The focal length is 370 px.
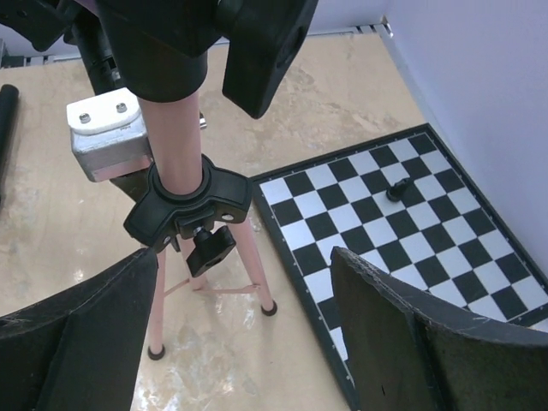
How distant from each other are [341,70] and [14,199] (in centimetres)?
57.2

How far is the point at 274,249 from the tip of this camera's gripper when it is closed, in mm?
357

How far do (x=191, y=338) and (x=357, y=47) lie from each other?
1.957 feet

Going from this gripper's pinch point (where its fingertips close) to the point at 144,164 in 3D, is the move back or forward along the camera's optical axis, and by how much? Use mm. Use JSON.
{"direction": "forward", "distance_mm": 63}

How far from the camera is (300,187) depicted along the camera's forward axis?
0.532 m

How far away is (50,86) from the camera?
59.6cm

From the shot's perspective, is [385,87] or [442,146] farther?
[385,87]

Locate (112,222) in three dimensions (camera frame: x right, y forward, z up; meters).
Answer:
(-0.223, 0.496, -0.023)

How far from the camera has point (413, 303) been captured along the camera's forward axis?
3.54 inches

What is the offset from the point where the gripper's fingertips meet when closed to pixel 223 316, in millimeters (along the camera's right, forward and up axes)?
(-49, 308, -109)

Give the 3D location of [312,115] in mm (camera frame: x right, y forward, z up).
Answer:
(63, 627, 150)

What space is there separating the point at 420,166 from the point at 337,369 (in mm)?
325

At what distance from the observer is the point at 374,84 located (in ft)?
2.218

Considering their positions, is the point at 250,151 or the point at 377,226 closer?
the point at 377,226

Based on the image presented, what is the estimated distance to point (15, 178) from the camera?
50.9 centimetres

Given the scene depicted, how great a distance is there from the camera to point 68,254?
1.530 ft

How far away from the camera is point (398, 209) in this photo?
534 mm

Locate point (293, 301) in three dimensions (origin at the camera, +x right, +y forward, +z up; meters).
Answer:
(0.023, 0.474, -0.122)

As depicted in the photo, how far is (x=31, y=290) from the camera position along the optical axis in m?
0.439

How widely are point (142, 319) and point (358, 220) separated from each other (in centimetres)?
42.5

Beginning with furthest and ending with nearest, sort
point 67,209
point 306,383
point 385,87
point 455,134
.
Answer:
point 385,87, point 455,134, point 67,209, point 306,383

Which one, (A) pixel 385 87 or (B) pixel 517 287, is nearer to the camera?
(B) pixel 517 287

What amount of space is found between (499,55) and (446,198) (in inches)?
8.17

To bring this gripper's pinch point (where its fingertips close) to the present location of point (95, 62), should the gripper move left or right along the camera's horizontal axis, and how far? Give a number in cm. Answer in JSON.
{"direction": "left", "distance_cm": 12.0}

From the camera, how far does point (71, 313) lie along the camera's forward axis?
0.077 m

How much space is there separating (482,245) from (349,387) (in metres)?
0.269

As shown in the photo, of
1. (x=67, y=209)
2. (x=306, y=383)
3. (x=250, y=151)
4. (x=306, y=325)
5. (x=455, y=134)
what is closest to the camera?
(x=306, y=383)
